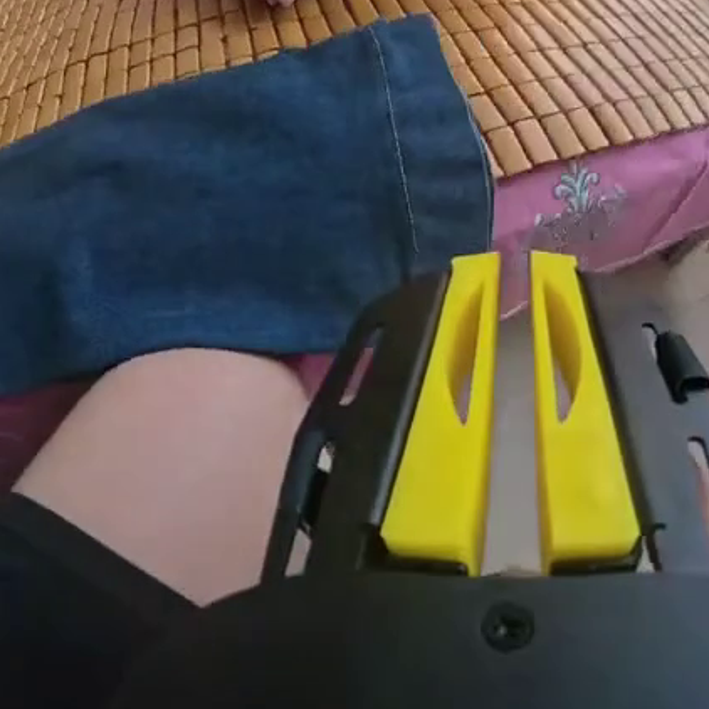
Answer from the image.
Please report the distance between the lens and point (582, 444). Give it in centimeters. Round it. 7 cm
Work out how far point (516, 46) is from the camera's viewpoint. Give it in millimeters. 347 mm
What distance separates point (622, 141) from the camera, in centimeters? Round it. 31 cm
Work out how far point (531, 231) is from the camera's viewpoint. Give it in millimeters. 352 mm
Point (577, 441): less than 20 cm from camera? yes
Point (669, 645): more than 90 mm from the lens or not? no
